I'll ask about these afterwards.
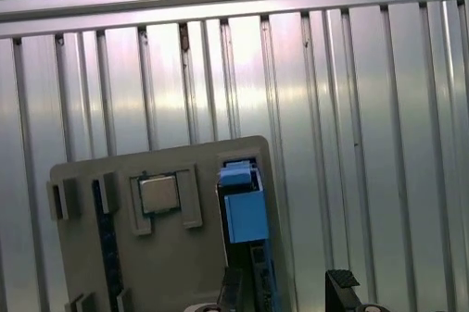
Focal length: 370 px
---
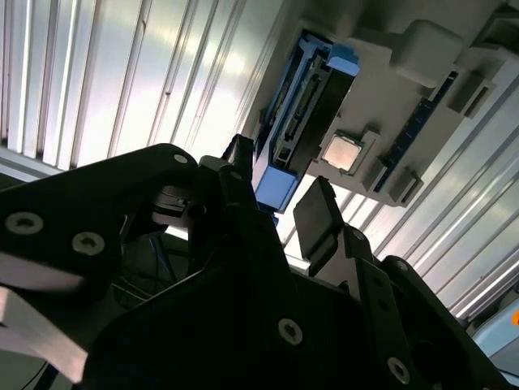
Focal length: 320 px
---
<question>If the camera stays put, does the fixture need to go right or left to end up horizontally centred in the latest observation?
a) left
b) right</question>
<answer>a)</answer>
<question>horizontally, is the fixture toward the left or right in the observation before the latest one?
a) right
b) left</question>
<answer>b)</answer>
